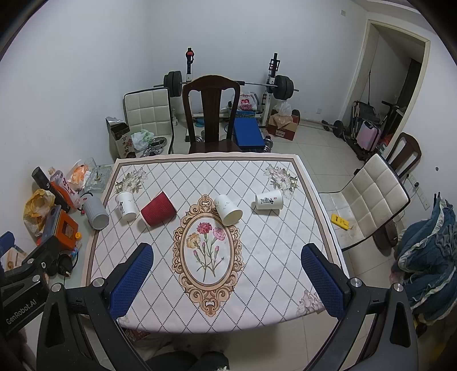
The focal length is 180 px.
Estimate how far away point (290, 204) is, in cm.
64.8
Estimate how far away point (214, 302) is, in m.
0.421
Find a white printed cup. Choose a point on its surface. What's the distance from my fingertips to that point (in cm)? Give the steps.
Where the fingertips would meet: at (228, 241), depth: about 12.9 cm
White printed cup: at (272, 200), depth: about 58.3 cm
Ahead = object depth - fingertip depth = 58.3 - 12.9 = 45.4 cm
Right of the fingertips: about 15.0 cm
Down from the fingertips: about -1.4 cm
Distance = sqrt(ahead^2 + right^2 + down^2) = sqrt(45.4^2 + 15.0^2 + (-1.4)^2) = 47.8 cm
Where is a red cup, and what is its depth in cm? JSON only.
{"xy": [159, 210], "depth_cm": 52.5}
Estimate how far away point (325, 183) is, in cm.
174.8
